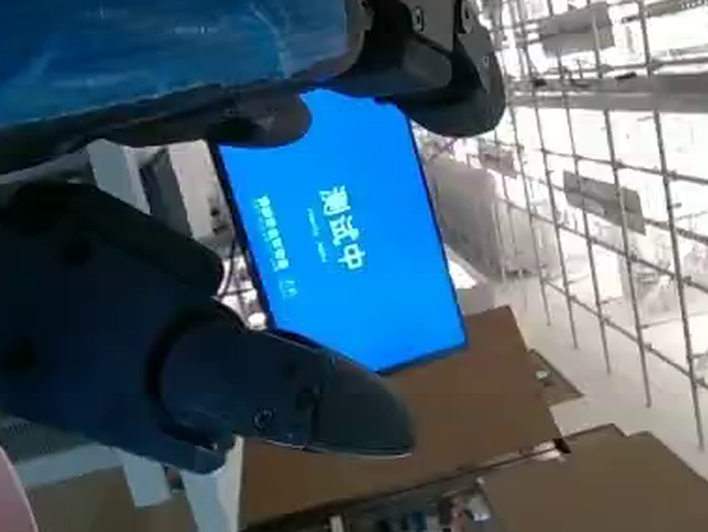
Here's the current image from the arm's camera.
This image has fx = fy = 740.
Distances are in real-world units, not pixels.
Can you estimate how far the spot at (x=574, y=40) is from the spot at (x=684, y=437)?

225 cm.

Point to the blue screen, then give the depth in centimeters.

(x=341, y=255), 122 cm

